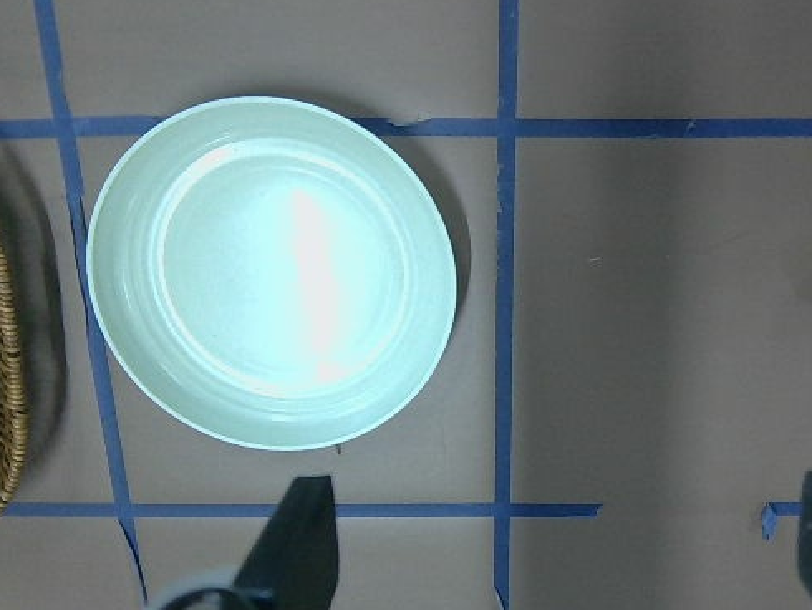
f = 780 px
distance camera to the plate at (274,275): 43.8 cm
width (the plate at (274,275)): 19.8 cm
